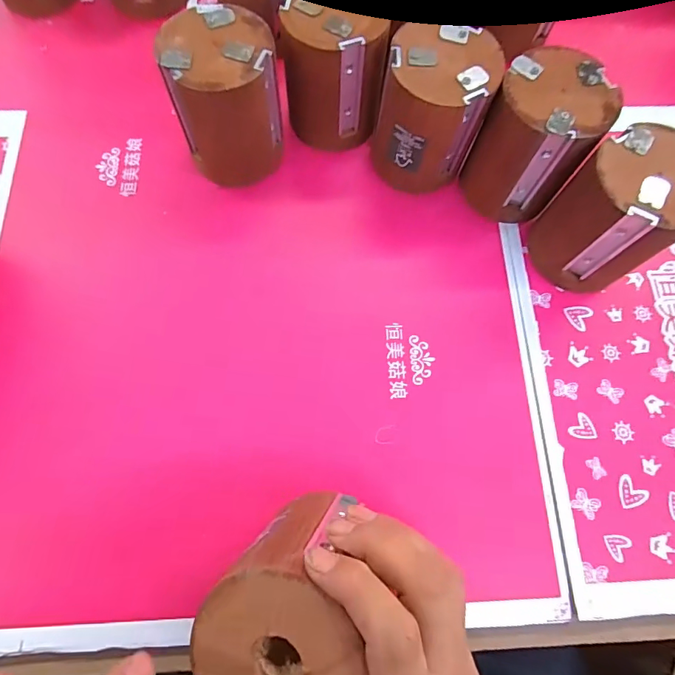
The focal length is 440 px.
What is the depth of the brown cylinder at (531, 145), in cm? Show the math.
Endpoints: (596, 58), (472, 207)
Real size ≈ 14.8 cm
Size in pixels = √((596 - 472)² + (207 - 58)²) = 194 px
Distance = focal length · real size / size in pixels = 440 · 14.8 / 194 = 33.6 cm
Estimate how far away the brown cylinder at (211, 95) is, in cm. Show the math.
Endpoints: (195, 4), (259, 181)
Real size ≈ 14.5 cm
Size in pixels = √((259 - 195)² + (181 - 4)²) = 188 px
Distance = focal length · real size / size in pixels = 440 · 14.5 / 188 = 33.9 cm
